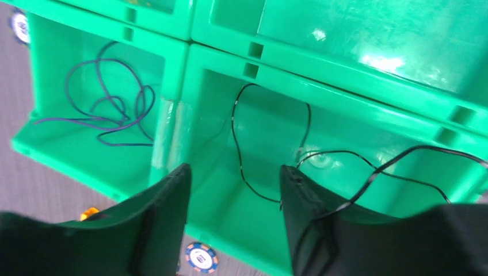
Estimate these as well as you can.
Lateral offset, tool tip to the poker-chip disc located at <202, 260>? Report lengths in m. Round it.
0.04 meters left or so.
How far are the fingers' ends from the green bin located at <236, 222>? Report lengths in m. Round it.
About 0.05 meters.
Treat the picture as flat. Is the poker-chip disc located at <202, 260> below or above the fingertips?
The poker-chip disc located at <202, 260> appears below the fingertips in the picture.
